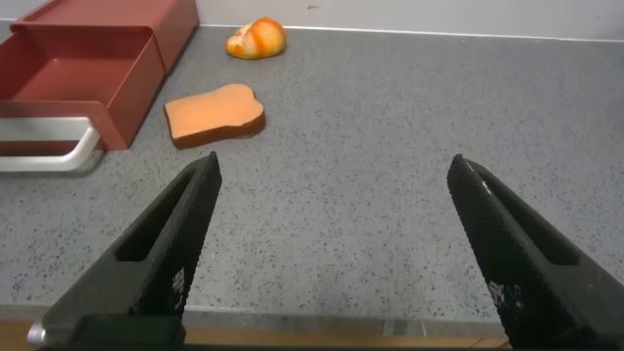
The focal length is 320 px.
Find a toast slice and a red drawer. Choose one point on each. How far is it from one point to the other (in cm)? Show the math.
Toast slice: pixel (214, 112), depth: about 38.8 cm
Red drawer: pixel (73, 73), depth: about 47.7 cm
Gap across the image: about 25.6 cm
Depth gap = 47.7 - 38.8 = 8.9 cm
Distance = sqrt(gap across the image^2 + depth gap^2) = sqrt(25.6^2 + 8.9^2) = 27.1 cm
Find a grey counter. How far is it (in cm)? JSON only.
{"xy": [390, 175], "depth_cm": 35.0}
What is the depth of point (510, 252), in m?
0.084
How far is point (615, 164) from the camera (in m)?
0.370
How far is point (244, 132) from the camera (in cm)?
38.3
